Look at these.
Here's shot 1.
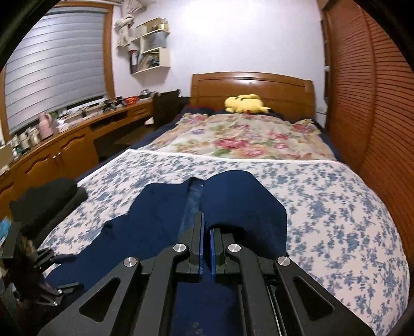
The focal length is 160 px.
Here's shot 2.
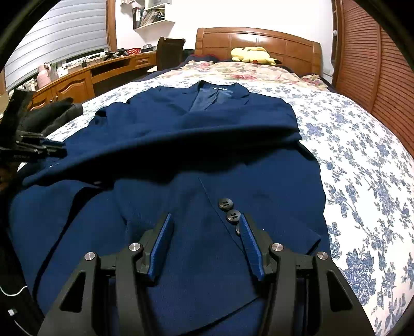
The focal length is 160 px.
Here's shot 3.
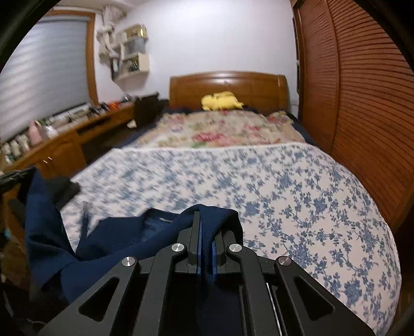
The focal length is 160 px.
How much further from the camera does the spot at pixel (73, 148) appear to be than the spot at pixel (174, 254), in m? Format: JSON {"result_m": 1.00}
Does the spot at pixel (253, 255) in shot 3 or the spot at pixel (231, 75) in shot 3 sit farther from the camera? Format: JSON {"result": "spot at pixel (231, 75) in shot 3"}
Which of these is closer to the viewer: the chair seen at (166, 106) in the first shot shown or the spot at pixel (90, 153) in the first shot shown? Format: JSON {"result": "spot at pixel (90, 153) in the first shot shown"}
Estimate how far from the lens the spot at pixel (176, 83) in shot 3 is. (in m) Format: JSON {"result_m": 1.81}
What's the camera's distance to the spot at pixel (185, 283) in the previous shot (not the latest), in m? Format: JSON {"result_m": 0.08}
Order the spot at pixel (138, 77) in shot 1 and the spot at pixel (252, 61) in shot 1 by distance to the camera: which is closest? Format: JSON {"result": "spot at pixel (252, 61) in shot 1"}
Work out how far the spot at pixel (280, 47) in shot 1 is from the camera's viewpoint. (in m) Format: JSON {"result_m": 1.29}
